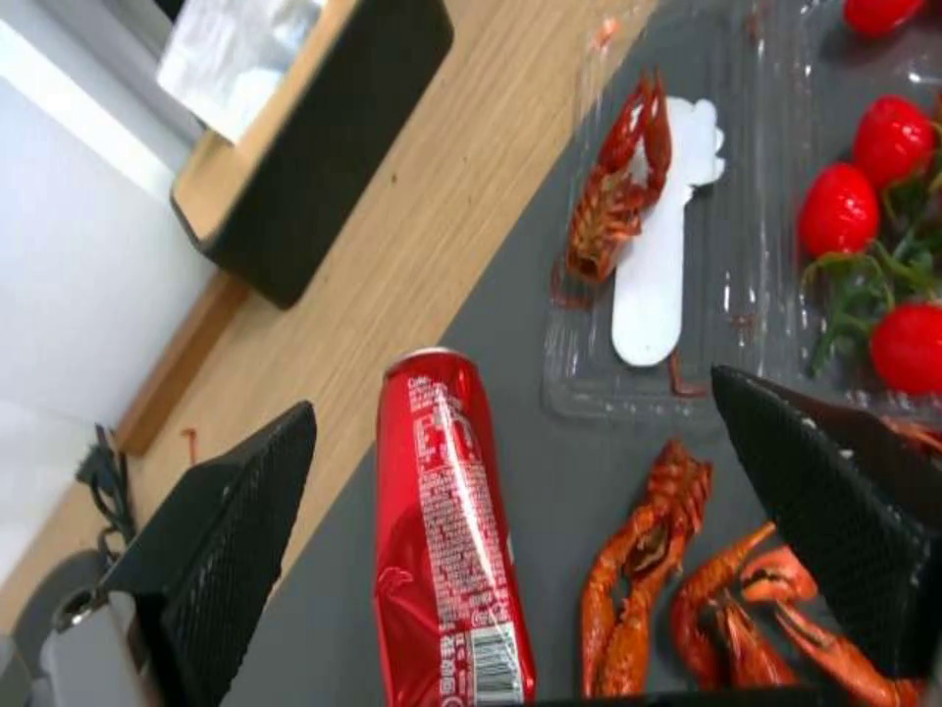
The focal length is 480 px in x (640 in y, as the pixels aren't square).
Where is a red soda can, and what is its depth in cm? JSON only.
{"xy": [447, 530], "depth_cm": 22.0}
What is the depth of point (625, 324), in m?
0.250
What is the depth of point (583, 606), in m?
0.217
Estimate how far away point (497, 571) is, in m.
0.211
